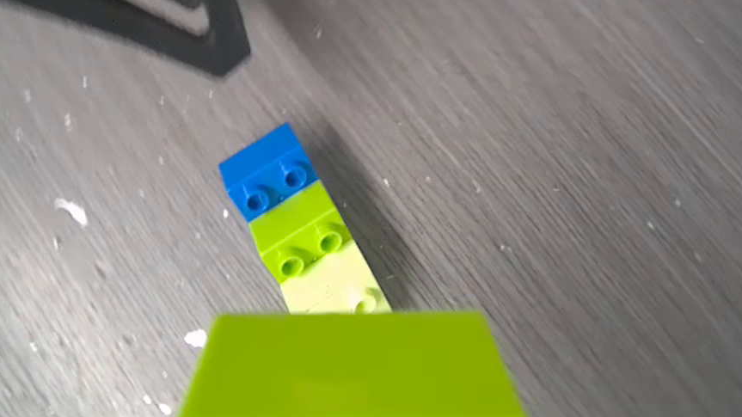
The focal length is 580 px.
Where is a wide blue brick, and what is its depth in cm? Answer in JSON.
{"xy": [266, 174], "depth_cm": 21.2}
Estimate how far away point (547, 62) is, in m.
0.244
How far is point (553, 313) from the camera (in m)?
0.229
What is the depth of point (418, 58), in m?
0.247
